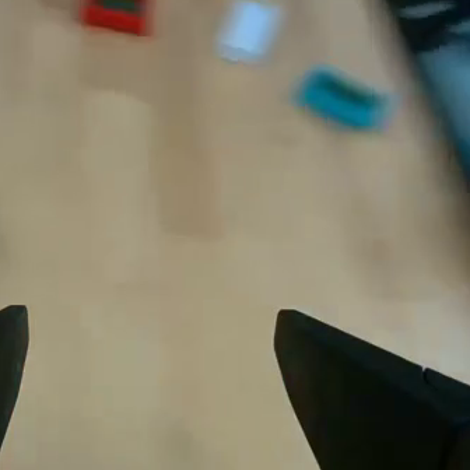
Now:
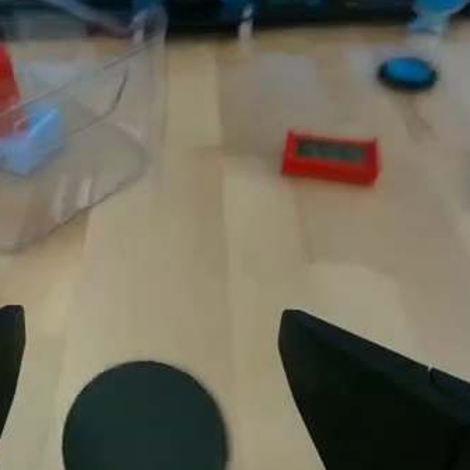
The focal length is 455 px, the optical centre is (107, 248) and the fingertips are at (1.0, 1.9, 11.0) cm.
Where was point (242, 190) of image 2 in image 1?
[49, 37]
